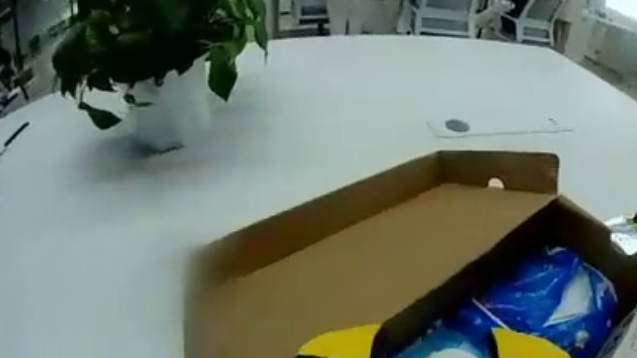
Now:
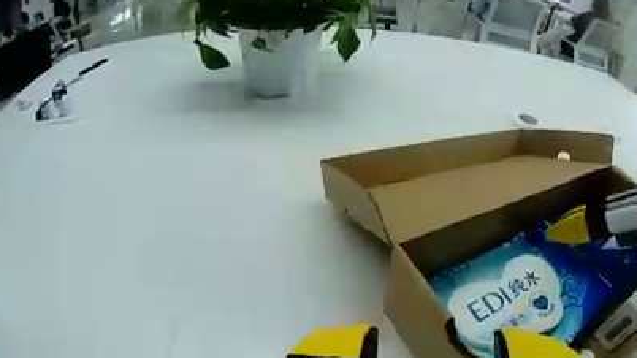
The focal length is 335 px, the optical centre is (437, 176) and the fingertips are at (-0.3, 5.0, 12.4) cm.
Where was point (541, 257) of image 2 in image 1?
[467, 349]
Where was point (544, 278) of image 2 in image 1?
out of view
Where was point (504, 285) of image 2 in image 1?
out of view
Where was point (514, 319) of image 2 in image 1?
out of view
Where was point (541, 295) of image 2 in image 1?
out of view
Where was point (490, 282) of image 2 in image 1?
out of view
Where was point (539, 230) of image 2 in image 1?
[463, 312]
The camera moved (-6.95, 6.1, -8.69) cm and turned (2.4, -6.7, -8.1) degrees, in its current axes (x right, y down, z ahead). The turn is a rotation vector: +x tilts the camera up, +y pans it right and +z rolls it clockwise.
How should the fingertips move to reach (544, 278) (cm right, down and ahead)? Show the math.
Match in image 1: out of view, so can't triangulate
Estimated depth ≈ 27.9 cm
Right of the camera ≈ 9.6 cm
Down from the camera ≈ 9.1 cm
Offset = (right, down, depth) - fingertips = (9.6, 9.1, 27.9) - (-0.3, 5.0, 12.4) = (9.9, 4.1, 15.5) cm
Is that point where the fingertips would close? no
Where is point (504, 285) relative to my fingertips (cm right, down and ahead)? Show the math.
Match in image 1: out of view, so can't triangulate
Estimated depth ≈ 26.6 cm
Right of the camera ≈ 5.6 cm
Down from the camera ≈ 9.2 cm
Offset = (right, down, depth) - fingertips = (5.6, 9.2, 26.6) - (-0.3, 5.0, 12.4) = (5.9, 4.2, 14.2) cm
Is that point where the fingertips would close? no
